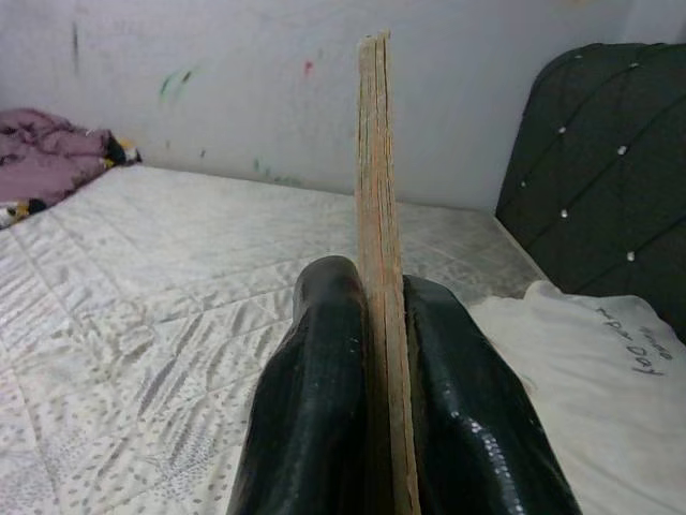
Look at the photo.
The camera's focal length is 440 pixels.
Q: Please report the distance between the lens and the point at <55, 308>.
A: 75.2 cm
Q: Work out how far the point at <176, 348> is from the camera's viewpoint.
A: 70.2 cm
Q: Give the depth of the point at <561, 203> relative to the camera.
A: 109.9 cm
